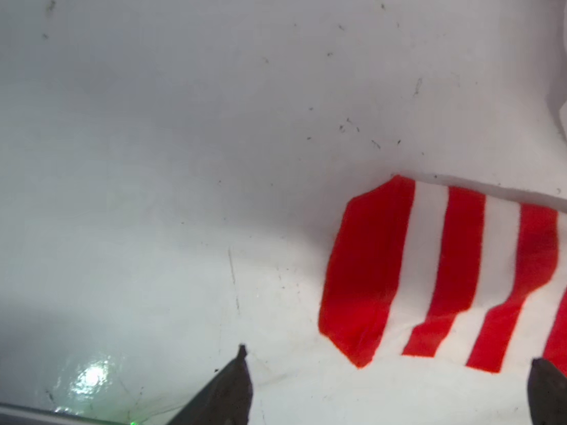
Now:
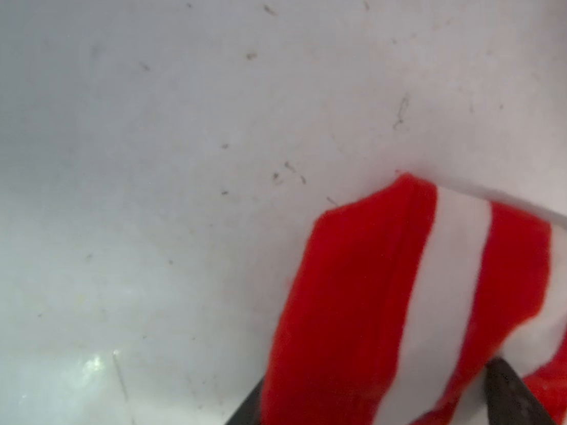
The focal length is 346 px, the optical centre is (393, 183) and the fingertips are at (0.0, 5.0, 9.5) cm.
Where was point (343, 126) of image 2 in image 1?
[382, 96]
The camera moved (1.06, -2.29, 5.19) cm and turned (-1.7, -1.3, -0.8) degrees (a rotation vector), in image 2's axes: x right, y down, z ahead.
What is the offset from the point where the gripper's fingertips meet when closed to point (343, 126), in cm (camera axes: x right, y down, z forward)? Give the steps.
In image 1: (382, 96)
Lens distortion: small
Corrected for the turn = (382, 96) rotated by (1.7, 1.3, 0.8) degrees = (391, 85)
Shift in x = 391 - 343 = 48 px
Pixels from centre = 391 - 393 = -2 px
Depth = (focal length × move right - pixels from centre × move ahead) / shift = (346 × 1.06 - (-2) × 5.19) / 48 = (366.76 - (-10.38)) / 48 = 377.14 / 48 = 7.9 cm
Right of the camera = (x - centre x) × depth / focal length = (343 - 393) × 7.9 / 346 = -1.1 cm
Down from the camera = (y - centre y) × depth / focal length = (126 - 183) × 7.9 / 346 = -1.3 cm
From the fingertips = (right, down, depth) - fingertips = (-1.1, -1.3, 7.9) - (0.0, 5.0, 9.5) = (-1.1, -6.3, -1.6) cm
Between the fingers? no
